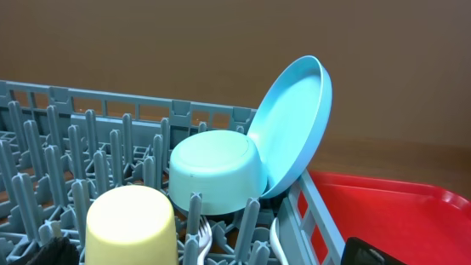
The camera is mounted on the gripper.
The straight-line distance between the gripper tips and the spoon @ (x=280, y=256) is 19.6 cm.
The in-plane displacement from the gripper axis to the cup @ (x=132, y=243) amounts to 4.6 cm to the left and 4.9 cm down.
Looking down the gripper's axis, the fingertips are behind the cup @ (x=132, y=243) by 5.4 cm.
